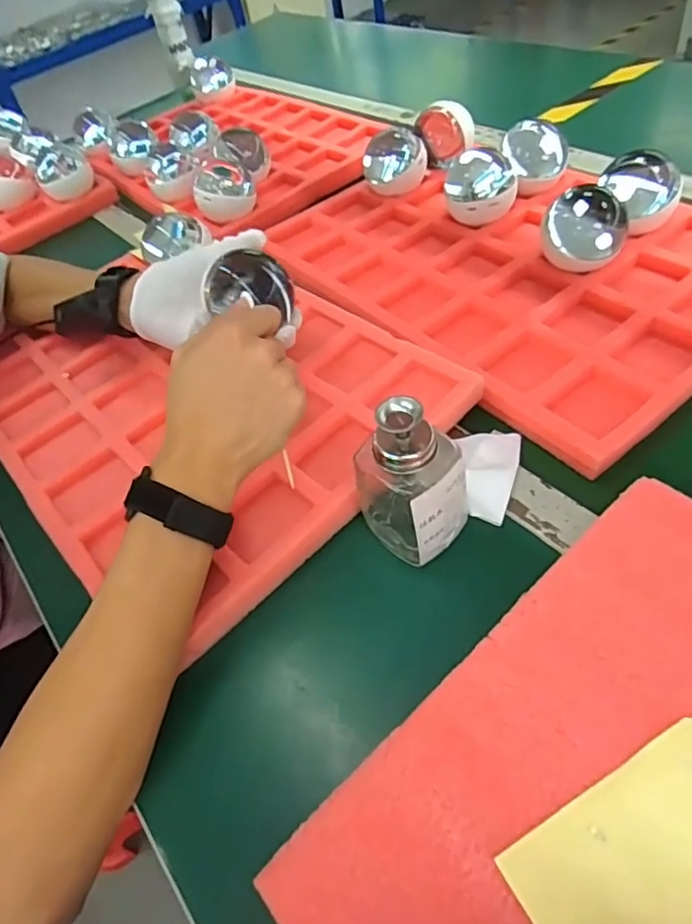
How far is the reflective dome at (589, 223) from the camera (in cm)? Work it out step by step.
Opposite edges: (583, 184), (583, 273)
Physical span ≈ 8.4 cm
Span in pixels = 273 − 184 = 89 px
Focal length ≈ 580 px
Depth = focal length × physical span ÷ span in pixels = 580 × 8.4 ÷ 89 = 54.7 cm
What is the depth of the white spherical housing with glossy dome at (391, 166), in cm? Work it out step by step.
Opposite edges: (394, 126), (394, 197)
Physical span ≈ 8.6 cm
Span in pixels = 197 − 126 = 71 px
Depth = focal length × physical span ÷ span in pixels = 580 × 8.6 ÷ 71 = 70.3 cm
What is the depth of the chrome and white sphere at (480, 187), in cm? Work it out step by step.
Opposite edges: (479, 146), (479, 227)
Physical span ≈ 8.7 cm
Span in pixels = 227 − 146 = 81 px
Depth = focal length × physical span ÷ span in pixels = 580 × 8.7 ÷ 81 = 62.3 cm
